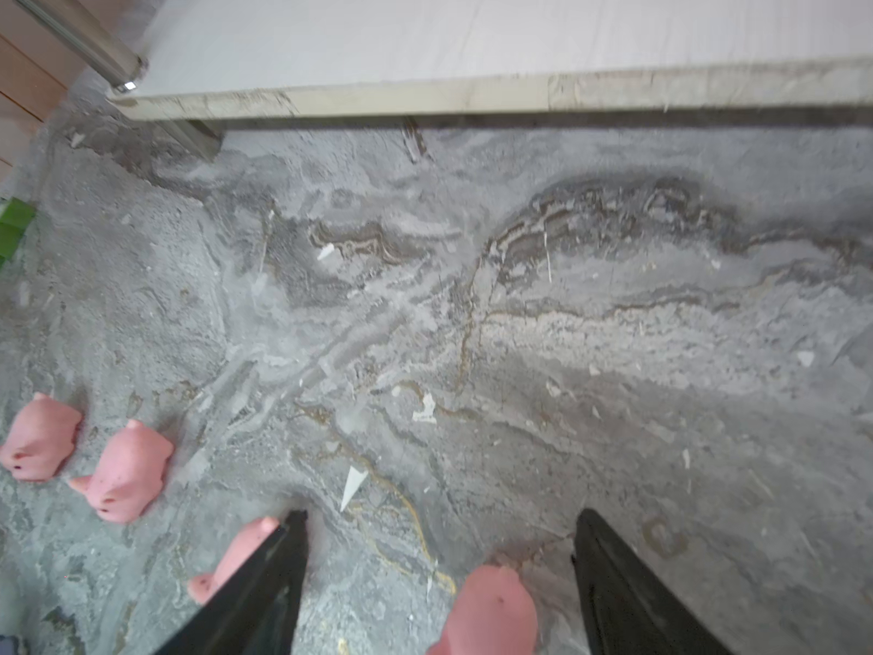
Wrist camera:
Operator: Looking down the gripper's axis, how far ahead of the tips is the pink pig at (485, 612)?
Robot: 1.0 centimetres
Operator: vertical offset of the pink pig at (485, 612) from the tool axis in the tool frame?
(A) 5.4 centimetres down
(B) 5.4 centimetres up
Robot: A
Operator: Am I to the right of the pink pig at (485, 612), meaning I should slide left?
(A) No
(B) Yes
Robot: A
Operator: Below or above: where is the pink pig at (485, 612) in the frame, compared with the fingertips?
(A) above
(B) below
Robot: B
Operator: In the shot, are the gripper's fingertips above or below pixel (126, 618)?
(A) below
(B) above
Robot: B
